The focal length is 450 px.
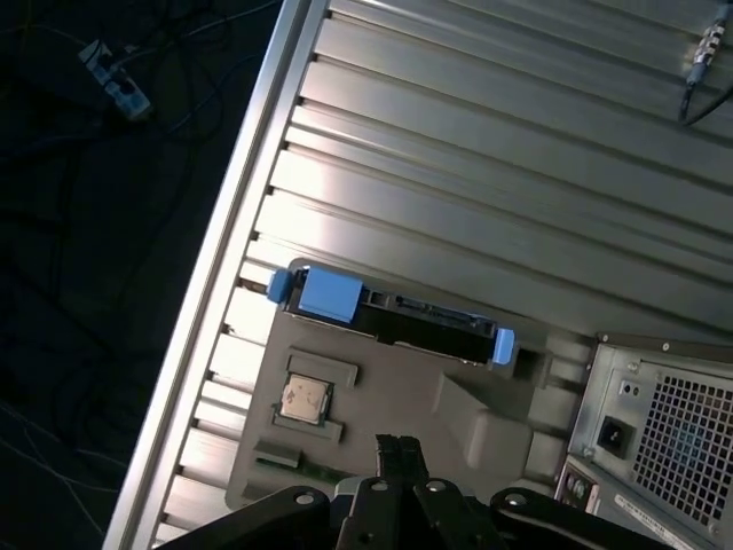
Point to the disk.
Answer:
(418, 320)

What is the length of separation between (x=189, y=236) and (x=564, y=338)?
1034 millimetres

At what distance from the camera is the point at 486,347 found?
0.217 meters

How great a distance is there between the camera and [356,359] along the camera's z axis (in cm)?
36.4

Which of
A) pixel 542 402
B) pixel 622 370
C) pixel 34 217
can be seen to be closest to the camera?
pixel 622 370

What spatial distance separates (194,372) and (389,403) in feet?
0.528

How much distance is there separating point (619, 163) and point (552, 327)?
152 mm

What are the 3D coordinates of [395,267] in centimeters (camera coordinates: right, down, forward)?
(2.4, -1.1, 37.5)

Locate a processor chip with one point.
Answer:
(306, 397)

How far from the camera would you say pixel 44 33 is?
1186 millimetres

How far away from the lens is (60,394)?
1176 millimetres

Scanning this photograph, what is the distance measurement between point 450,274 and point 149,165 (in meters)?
1.075

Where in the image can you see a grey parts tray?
(458, 401)

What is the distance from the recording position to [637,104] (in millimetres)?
385

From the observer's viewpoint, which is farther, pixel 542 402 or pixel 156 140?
pixel 156 140

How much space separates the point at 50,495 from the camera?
3.889ft

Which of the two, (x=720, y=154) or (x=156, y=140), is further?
(x=156, y=140)

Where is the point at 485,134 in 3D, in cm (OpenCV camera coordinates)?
(10.0, -12.4, 38.2)

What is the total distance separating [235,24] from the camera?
3.964 feet

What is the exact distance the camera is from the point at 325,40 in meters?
0.382
